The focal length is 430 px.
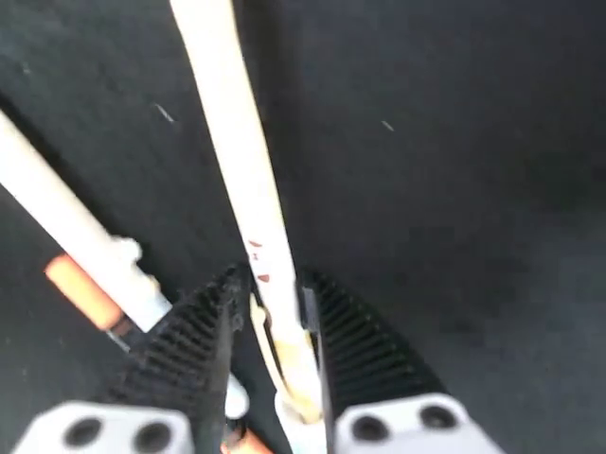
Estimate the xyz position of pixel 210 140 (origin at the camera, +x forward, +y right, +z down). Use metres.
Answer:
(0.127, -0.026, -0.024)

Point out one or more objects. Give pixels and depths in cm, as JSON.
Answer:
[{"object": "slim cream pen", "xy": [232, 142], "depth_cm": 10.7}, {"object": "white pen", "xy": [58, 212], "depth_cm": 12.4}, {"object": "black worktop", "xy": [454, 142], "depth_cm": 12.6}]

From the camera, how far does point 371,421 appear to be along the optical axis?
0.078m

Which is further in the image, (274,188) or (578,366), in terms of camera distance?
(578,366)

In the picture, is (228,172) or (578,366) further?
(578,366)

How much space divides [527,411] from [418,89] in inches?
5.52

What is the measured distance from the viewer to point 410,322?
156mm

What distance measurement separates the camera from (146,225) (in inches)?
5.51

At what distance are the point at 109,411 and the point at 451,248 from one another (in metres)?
0.109

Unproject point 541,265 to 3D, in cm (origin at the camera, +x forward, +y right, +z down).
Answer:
(14.4, 8.1, 1.5)

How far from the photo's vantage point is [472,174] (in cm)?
13.0

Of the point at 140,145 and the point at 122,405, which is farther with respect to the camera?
the point at 140,145

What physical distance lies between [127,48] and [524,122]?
112mm

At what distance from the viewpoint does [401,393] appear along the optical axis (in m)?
0.085

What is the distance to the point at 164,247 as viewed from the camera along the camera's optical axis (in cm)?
14.3

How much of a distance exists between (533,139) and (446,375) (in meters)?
0.094

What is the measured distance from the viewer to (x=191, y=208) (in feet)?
0.449

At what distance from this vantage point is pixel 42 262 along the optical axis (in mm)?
148
